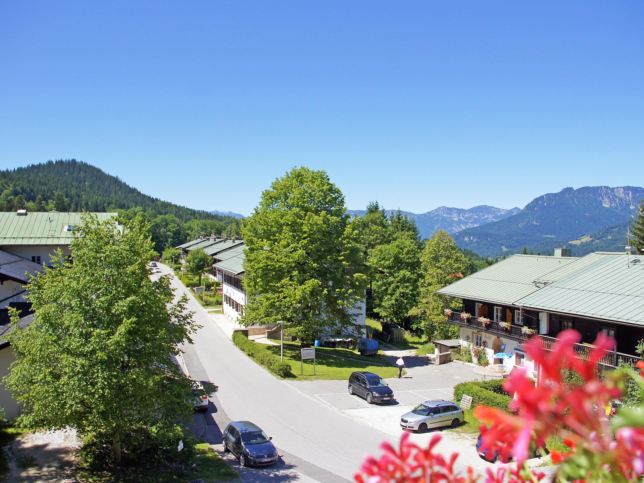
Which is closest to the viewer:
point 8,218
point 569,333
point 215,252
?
point 569,333

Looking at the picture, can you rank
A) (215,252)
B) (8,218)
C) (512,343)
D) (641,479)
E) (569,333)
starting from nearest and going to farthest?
1. (569,333)
2. (641,479)
3. (512,343)
4. (8,218)
5. (215,252)

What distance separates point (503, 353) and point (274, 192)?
70.2 ft

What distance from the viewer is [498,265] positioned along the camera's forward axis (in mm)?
40304

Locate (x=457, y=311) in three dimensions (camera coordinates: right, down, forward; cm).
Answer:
(1310, 676, 4511)

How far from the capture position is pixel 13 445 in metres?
17.4

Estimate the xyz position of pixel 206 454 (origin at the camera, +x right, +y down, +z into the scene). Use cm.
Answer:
(-484, 890, 1933)

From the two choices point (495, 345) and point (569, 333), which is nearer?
point (569, 333)

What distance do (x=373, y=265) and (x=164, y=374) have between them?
135 ft

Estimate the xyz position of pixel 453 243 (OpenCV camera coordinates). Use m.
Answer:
(14.10, 0.19, 50.06)

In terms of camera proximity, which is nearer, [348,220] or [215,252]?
[348,220]

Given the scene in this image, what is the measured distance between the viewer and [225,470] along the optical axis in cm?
1764

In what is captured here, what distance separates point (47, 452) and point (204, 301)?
45.7 meters

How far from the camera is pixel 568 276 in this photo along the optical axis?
30.7 m

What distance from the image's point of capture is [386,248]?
56.1 metres

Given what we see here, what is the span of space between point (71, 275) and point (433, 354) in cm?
3515

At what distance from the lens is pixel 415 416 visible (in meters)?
23.1

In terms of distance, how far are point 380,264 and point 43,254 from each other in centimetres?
3503

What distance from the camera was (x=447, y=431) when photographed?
23508mm

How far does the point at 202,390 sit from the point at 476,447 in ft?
40.1

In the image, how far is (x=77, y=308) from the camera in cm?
1426

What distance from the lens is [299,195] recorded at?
123 feet

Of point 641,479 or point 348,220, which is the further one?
point 348,220
